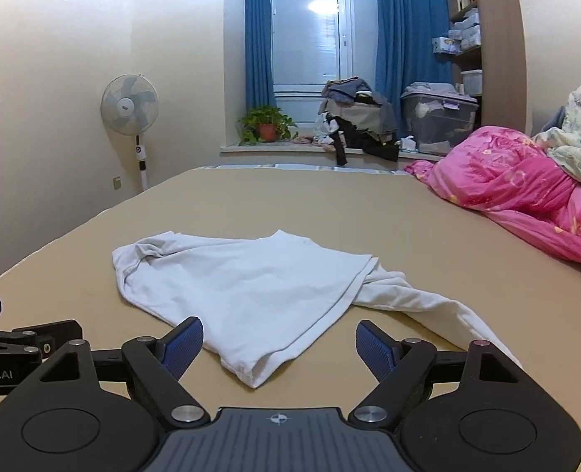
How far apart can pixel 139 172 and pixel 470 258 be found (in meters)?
2.333

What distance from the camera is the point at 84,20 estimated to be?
1419 millimetres

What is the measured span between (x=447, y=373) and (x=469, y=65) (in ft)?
9.765

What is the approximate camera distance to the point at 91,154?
72.24 inches

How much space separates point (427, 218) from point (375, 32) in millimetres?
2393

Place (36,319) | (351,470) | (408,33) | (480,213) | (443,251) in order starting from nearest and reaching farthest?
(351,470), (36,319), (443,251), (480,213), (408,33)

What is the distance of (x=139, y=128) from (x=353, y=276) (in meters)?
2.024

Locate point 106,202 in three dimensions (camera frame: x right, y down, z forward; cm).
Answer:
(-137.5, -26.6, 205.1)

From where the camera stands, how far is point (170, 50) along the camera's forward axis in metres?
1.978

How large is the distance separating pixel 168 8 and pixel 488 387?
2.752m

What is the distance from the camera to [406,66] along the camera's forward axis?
2371 millimetres

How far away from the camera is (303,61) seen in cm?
259.1

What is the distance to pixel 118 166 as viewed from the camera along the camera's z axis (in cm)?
211.3

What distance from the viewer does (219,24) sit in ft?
6.214

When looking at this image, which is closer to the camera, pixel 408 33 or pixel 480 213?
pixel 480 213

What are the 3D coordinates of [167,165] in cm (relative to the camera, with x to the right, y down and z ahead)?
(-96.3, -56.8, 228.5)

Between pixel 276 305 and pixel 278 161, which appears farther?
pixel 278 161

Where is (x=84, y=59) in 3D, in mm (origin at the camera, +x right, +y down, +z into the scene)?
(-1405, -1253, 1557)

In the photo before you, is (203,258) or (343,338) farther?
(203,258)

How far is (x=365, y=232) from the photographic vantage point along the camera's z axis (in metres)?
0.792

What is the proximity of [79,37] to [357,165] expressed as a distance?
2.199m

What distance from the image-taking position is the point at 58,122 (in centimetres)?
149.6

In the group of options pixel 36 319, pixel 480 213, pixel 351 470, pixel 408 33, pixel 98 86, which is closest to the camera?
pixel 351 470
